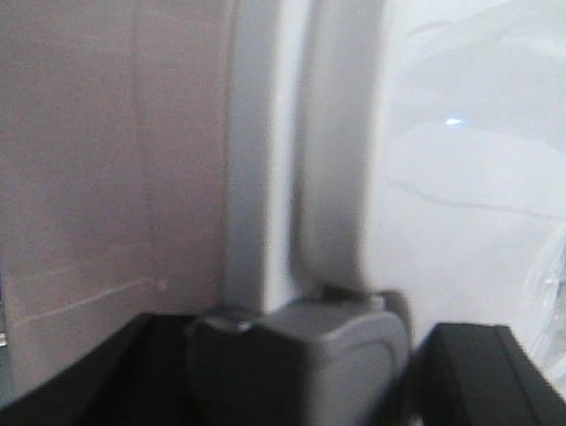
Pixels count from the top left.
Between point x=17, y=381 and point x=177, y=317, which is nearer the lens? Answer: Point x=177, y=317.
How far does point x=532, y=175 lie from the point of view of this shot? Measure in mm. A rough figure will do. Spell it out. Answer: One hundred forty-four millimetres.
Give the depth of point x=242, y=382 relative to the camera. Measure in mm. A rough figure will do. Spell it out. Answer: Ninety-three millimetres.
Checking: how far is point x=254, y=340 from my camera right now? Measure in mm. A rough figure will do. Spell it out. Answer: Ninety-one millimetres.
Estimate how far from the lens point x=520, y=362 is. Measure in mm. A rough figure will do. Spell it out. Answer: Ninety-seven millimetres.
